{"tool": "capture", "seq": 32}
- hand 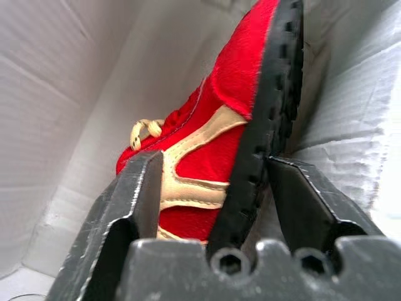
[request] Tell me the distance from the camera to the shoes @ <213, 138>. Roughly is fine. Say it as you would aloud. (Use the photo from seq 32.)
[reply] Eleven centimetres
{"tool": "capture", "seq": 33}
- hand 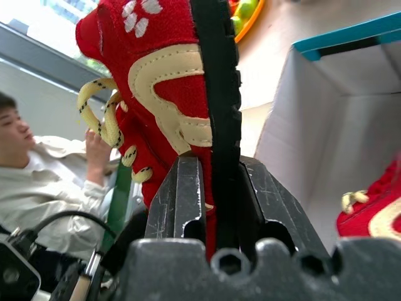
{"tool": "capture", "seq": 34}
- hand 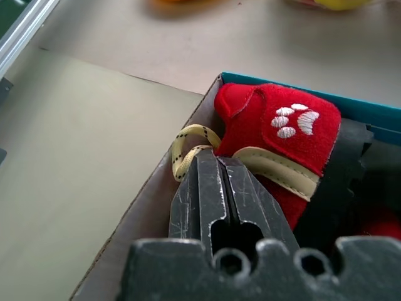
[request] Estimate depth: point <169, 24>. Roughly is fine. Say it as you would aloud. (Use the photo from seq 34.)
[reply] Twenty-six centimetres
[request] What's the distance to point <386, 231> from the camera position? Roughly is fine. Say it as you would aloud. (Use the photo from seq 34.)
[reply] Ten centimetres
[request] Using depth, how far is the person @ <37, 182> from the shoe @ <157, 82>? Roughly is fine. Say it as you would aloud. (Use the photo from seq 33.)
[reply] Ninety-four centimetres
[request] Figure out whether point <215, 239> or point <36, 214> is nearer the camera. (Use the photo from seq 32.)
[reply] Point <215, 239>
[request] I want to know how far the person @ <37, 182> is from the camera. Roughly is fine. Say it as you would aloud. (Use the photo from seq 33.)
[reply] Eighty-three centimetres
